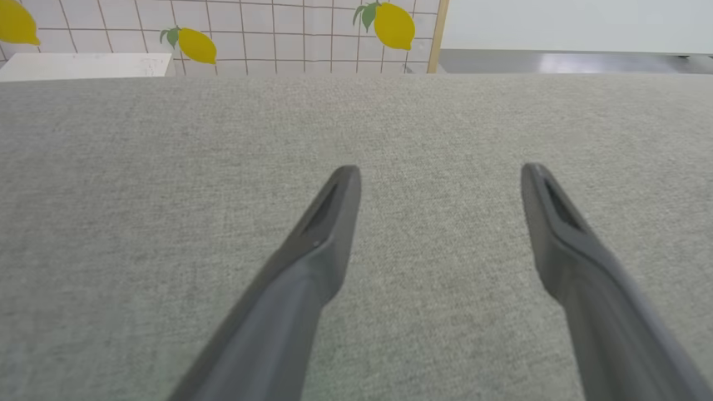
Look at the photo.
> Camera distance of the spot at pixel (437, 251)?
141 mm.
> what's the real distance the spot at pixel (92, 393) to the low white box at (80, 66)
699 mm.
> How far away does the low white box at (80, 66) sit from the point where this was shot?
653 mm.
